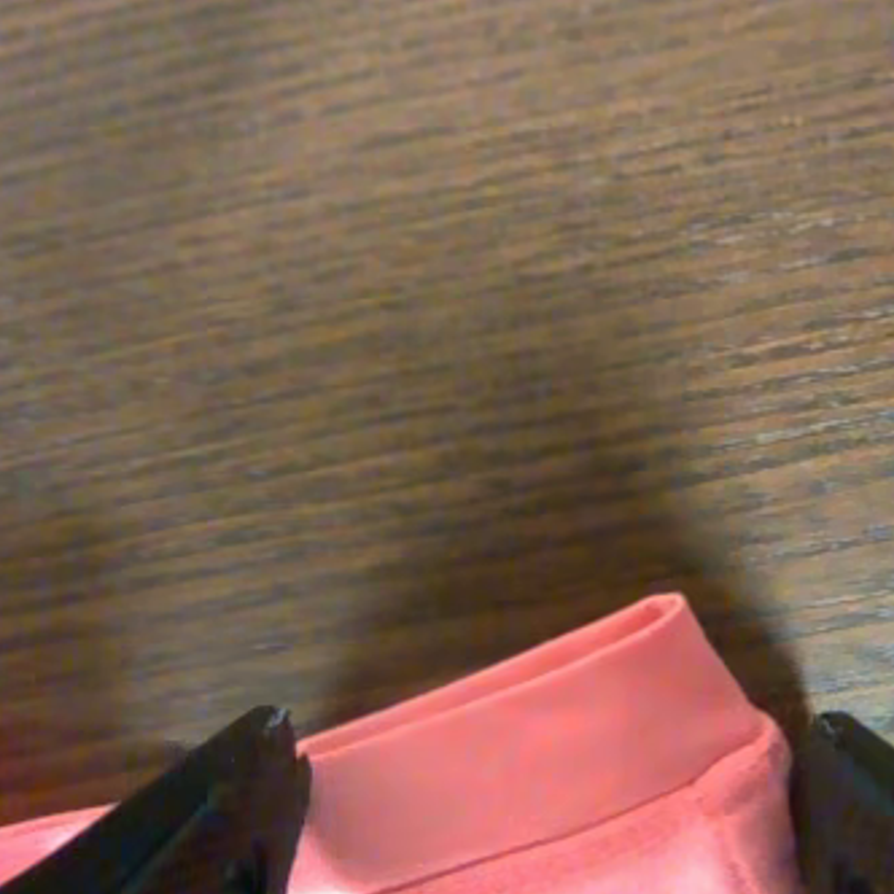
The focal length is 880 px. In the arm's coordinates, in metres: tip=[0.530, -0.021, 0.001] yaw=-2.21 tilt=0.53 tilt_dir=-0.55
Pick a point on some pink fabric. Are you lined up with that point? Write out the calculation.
Pink fabric: pixel (556, 793)
Where the gripper would land: (544, 747)
Gap right in the picture ~ 0.001 m
Gap up in the picture ~ -0.005 m
Picture right, in the arm's axes = (cos(yaw), sin(yaw)) = (cos(-2.21), sin(-2.21)) = (-0.597, -0.803)
Picture up, in the arm's axes = (-sin(yaw), cos(yaw)) = (0.803, -0.597)
Move = gap right * picture right + gap up * picture up = 0.001 * (-0.597, -0.803) + (-0.005) * (0.803, -0.597) = (-0.005, 0.002) m
Goal = tip + move = (0.530, -0.021) + (-0.005, 0.002) = (0.525, -0.019) m
Length of the move = sqrt((-0.005)**2 + 0.002**2) = 0.005 m
Lined up (within 0.02 m)? 0.005 < 0.02, so yes
